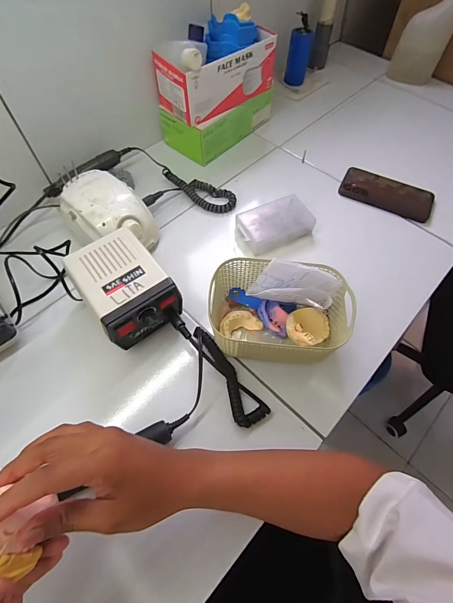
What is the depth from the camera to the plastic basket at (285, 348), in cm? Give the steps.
Edges: (208, 309), (356, 309)
Real size across the line of sight ≈ 19.0 cm
Size in the image = 356 - 208 = 148 px
Focal length ≈ 310 px
Depth = focal length · real size / size in the image = 310 · 19.0 / 148 = 39.8 cm
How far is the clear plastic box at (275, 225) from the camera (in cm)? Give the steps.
Edges: (235, 240), (311, 212)
Real size across the line of sight ≈ 13.5 cm
Size in the image = √((311 - 235)² + (240 - 212)²) = 81 px
Depth = focal length · real size / size in the image = 310 · 13.5 / 81 = 51.7 cm
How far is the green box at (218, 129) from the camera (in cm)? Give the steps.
Edges: (162, 133), (270, 114)
Real size across the line of sight ≈ 22.4 cm
Size in the image = √((270 - 162)² + (133 - 114)²) = 110 px
Depth = focal length · real size / size in the image = 310 · 22.4 / 110 = 63.1 cm
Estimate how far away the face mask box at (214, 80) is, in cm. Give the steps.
Edges: (156, 86), (274, 67)
Real size across the line of sight ≈ 21.6 cm
Size in the image = √((274 - 156)² + (86 - 67)²) = 120 px
Depth = focal length · real size / size in the image = 310 · 21.6 / 120 = 55.8 cm
